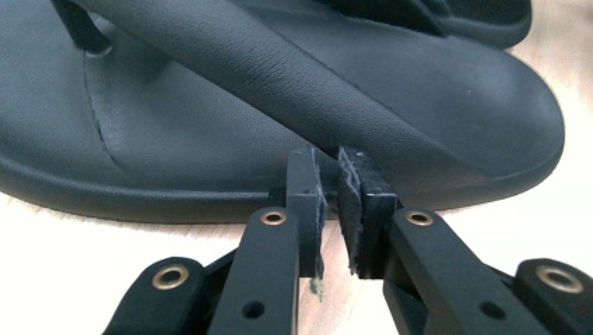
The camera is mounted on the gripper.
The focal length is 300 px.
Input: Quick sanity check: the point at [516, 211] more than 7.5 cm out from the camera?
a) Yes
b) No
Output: a)
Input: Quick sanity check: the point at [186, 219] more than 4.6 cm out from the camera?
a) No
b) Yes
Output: b)
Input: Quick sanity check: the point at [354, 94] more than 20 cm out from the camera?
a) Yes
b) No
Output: b)
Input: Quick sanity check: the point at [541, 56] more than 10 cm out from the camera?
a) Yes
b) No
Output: a)
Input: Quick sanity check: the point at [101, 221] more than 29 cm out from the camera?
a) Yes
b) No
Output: b)
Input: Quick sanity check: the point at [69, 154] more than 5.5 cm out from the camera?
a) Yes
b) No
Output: a)
